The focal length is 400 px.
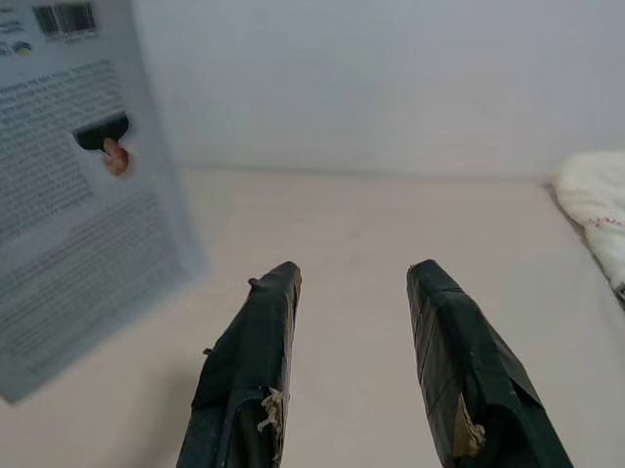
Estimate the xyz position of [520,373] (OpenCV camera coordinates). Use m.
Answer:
(0.036, 0.025, 0.067)

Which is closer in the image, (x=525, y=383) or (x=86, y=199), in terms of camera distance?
(x=525, y=383)

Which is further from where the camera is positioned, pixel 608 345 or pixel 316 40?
pixel 316 40

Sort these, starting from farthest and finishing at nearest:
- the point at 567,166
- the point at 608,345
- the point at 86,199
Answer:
the point at 567,166 → the point at 608,345 → the point at 86,199

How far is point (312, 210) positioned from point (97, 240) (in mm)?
631

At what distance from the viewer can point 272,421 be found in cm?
6.4

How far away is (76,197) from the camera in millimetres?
246

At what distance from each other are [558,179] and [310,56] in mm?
595

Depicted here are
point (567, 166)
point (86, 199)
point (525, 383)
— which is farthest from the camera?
point (567, 166)

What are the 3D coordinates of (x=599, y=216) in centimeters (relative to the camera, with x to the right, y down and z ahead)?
(50.3, -2.0, 69.1)

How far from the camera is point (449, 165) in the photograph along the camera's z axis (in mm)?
925

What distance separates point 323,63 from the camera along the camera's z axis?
2.929 feet

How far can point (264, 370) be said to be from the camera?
65mm

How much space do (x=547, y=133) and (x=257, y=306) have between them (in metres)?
0.954

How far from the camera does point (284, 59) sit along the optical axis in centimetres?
91.3

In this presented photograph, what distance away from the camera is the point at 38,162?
22.7cm

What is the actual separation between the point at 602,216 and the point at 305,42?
68.3 centimetres

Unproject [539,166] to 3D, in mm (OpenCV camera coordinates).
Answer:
(507, -138, 879)

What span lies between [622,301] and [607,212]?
0.194 meters

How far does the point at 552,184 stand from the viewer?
2.743 feet

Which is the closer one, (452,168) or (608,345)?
(608,345)

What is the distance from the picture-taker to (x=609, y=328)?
538 millimetres

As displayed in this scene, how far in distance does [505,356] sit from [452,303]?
0.014 meters
